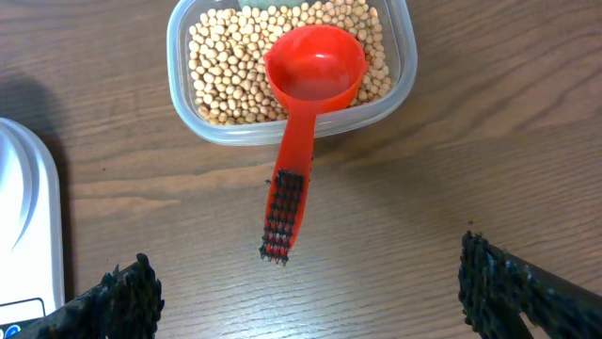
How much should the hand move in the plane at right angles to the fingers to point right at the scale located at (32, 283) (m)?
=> 0.206 metres left, then 0.108 metres down.
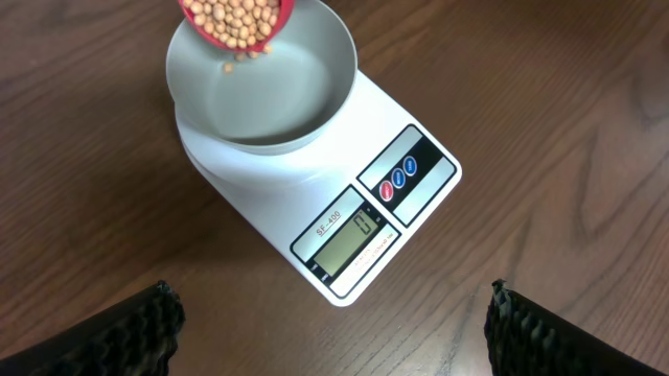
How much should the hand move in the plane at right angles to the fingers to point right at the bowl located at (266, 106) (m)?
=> 0.053 metres left, then 0.016 metres up.
